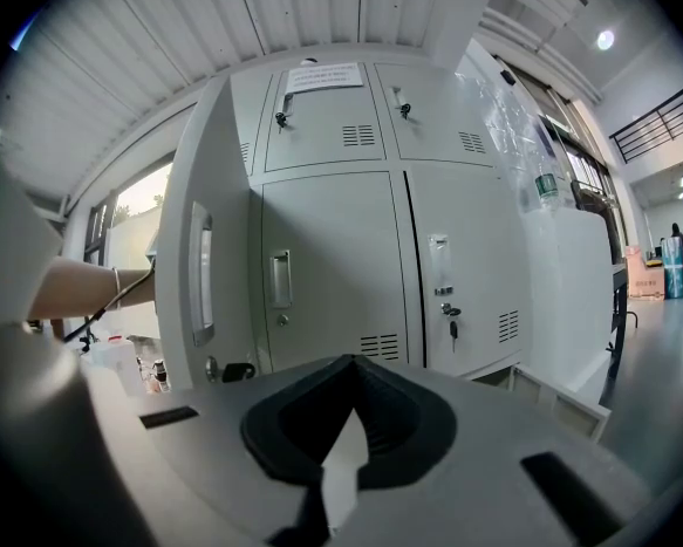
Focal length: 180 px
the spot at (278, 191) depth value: 13 in.
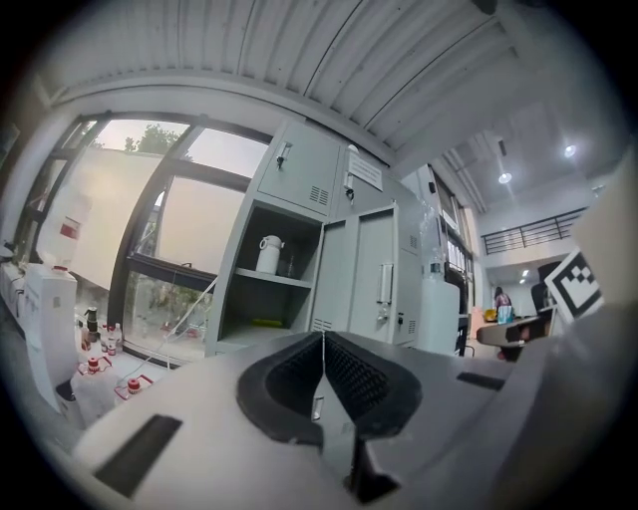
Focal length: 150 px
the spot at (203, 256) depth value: 40 in.
